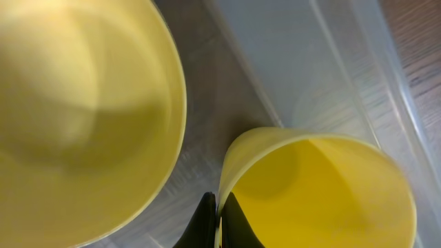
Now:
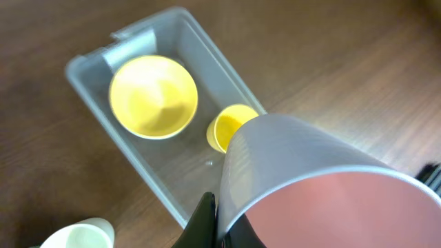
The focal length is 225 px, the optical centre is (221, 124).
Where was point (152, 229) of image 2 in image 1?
out of view
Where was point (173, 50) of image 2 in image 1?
out of view
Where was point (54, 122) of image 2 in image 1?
out of view
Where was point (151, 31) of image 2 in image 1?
out of view
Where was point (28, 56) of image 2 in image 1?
out of view
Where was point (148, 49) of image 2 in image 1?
out of view
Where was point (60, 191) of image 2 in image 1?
out of view
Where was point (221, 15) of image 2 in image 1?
out of view
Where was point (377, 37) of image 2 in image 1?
out of view
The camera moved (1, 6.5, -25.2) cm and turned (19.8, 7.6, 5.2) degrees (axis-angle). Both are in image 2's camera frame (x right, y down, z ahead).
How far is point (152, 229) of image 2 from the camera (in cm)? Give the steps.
In image 1: out of view, so can't triangulate
Depth ~ 35.3 cm
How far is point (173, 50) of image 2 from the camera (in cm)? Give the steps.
In image 1: out of view, so can't triangulate
Depth ~ 40.8 cm
